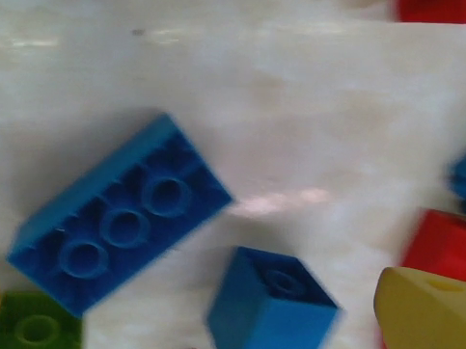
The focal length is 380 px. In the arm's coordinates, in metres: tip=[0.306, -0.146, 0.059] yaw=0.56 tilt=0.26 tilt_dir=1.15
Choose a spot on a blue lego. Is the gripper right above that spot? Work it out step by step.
Blue lego: pixel (114, 222)
Spot straight below the gripper: (166, 226)
Error right in the picture ≈ -0.016 m
Error up in the picture ≈ 0.002 m
Picture right, in the arm's axes = (cos(yaw), sin(yaw)) = (cos(0.56), sin(0.56)) = (0.847, 0.531)
Picture up, in the arm's axes = (-sin(yaw), cos(yaw)) = (-0.531, 0.847)
Move = error right × picture right + error up × picture up = -0.016 × (0.847, 0.531) + 0.002 × (-0.531, 0.847) = (-0.015, -0.007) m
Goal = tip + move = (0.306, -0.146) + (-0.015, -0.007) = (0.291, -0.153) m
Length of the move = √((-0.015)² + (-0.007)²) = 0.017 m
Lined up (within 0.02 m)? 0.017 < 0.02, so yes
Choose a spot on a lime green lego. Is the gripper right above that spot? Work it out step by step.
Lime green lego: pixel (37, 337)
Spot straight below the gripper: (166, 226)
Error right in the picture ≈ -0.044 m
Error up in the picture ≈ -0.041 m
Picture right, in the arm's axes = (cos(yaw), sin(yaw)) = (cos(0.56), sin(0.56)) = (0.847, 0.531)
Picture up, in the arm's axes = (-sin(yaw), cos(yaw)) = (-0.531, 0.847)
Move = error right × picture right + error up × picture up = -0.044 × (0.847, 0.531) + (-0.041) × (-0.531, 0.847) = (-0.015, -0.058) m
Goal = tip + move = (0.306, -0.146) + (-0.015, -0.058) = (0.291, -0.204) m
Length of the move = √((-0.015)² + (-0.058)²) = 0.060 m
Lined up (within 0.02 m)? 0.060 ≥ 0.02, so no
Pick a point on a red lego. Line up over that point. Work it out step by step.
Red lego: pixel (451, 248)
Spot straight below the gripper: (166, 226)
Error right in the picture ≈ 0.121 m
Error up in the picture ≈ -0.027 m
Picture right, in the arm's axes = (cos(yaw), sin(yaw)) = (cos(0.56), sin(0.56)) = (0.847, 0.531)
Picture up, in the arm's axes = (-sin(yaw), cos(yaw)) = (-0.531, 0.847)
Move = error right × picture right + error up × picture up = 0.121 × (0.847, 0.531) + (-0.027) × (-0.531, 0.847) = (0.117, 0.041) m
Goal = tip + move = (0.306, -0.146) + (0.117, 0.041) = (0.423, -0.105) m
Length of the move = √(0.117² + 0.041²) = 0.124 m
Lined up before the move (within 0.02 m)? 0.124 ≥ 0.02, so no
